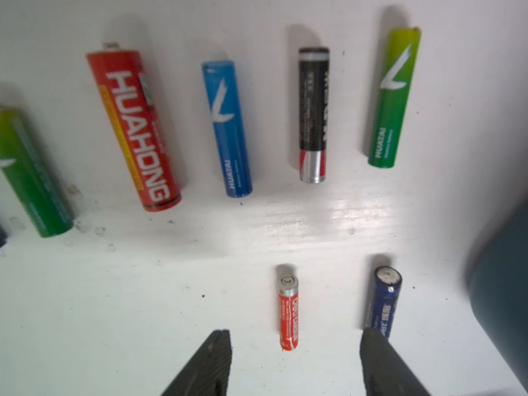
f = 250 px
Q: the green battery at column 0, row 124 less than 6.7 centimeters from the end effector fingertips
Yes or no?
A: No
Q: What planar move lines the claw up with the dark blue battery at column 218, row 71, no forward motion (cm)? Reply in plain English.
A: 2.5 centimeters to the left and 8.6 centimeters up to line up with the dark blue battery at column 218, row 71.
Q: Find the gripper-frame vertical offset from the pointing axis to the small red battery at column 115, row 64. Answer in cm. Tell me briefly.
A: It's 8.8 centimeters up in the gripper's frame.
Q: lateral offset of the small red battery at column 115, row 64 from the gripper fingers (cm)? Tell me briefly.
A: Best guess: 5.1 centimeters to the left.
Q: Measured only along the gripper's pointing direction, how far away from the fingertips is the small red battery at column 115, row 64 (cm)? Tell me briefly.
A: The small red battery at column 115, row 64: 1.6 centimeters.
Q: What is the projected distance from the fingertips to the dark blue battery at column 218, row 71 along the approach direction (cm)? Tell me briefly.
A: Approx. 2.2 centimeters.
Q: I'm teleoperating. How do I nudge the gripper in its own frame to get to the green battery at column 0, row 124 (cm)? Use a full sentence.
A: Shift 9.1 centimeters to the left, 7.3 centimeters up and 1.5 centimeters forward.
